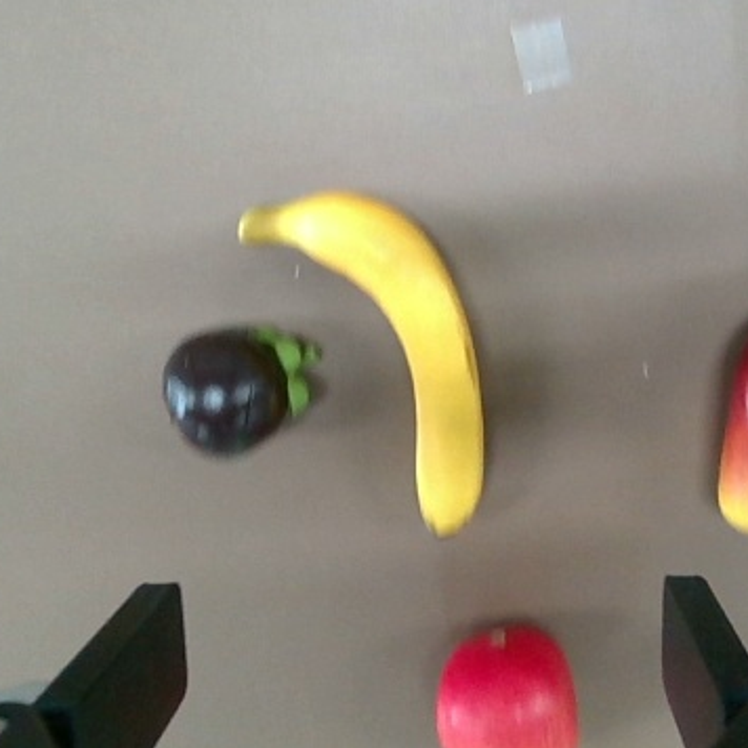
Input: What's the forward offset of the banana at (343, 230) from the fingertips along the tool axis? Give it in cm. No need to be exact. Spell it out.
Output: twenty-two centimetres
Input: Is the gripper going to be short of the apple at (507, 728) even after moving 50 centimetres in the direction it points? True or false?
Output: false
Input: How far above or below the gripper's pointing line does the banana sit in the in-hand camera? Give it in cm. No need to be exact. Spell it out.
Output: up: seven centimetres
Input: left or right for the apple at (507, 728)
Output: right
Input: In the wrist cam, what up/down offset separates the end effector's pointing axis from the apple at (507, 728)? Give it in cm. No need to be exact. Spell it out.
Output: down: seventeen centimetres
Input: What's the sideways correction so the jaws line up with the banana? Give it in cm. No need to be exact. Spell it out.
Output: left: five centimetres
